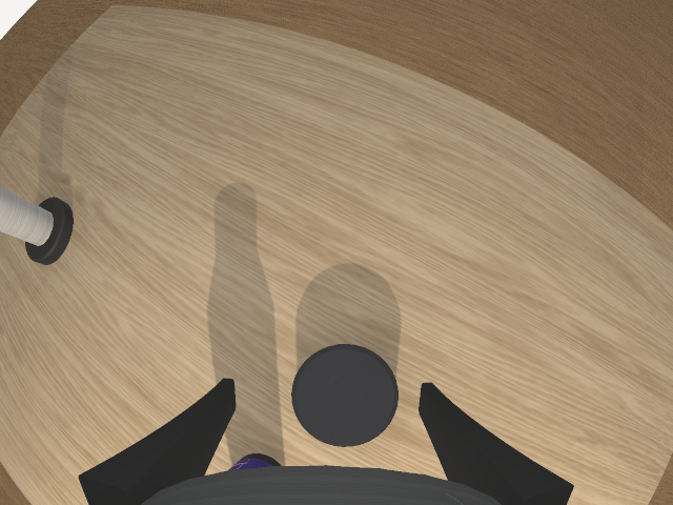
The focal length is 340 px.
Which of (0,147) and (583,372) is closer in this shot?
(583,372)

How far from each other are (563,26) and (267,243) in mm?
1915

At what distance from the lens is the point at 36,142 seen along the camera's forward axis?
399 millimetres

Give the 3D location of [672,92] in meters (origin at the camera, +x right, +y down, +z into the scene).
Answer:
(1.908, -0.911, 1.096)

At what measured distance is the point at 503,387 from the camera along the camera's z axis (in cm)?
27.1

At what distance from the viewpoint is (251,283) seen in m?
0.312

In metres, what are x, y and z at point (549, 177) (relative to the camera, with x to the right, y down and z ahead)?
(0.238, -0.084, 0.324)

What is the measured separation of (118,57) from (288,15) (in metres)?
1.130

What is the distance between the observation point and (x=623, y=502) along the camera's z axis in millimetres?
215

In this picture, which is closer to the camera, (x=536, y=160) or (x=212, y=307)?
(x=212, y=307)

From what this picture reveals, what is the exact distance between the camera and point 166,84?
0.395 metres

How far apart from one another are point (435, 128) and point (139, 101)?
39.6cm

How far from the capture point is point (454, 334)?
288 millimetres

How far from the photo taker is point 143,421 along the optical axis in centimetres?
28.0

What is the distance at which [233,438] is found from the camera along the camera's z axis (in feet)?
0.897

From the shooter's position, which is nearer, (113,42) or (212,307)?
(212,307)

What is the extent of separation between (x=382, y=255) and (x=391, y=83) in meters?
0.211

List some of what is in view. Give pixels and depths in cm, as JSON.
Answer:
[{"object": "can", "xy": [345, 395], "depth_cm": 24.8}]
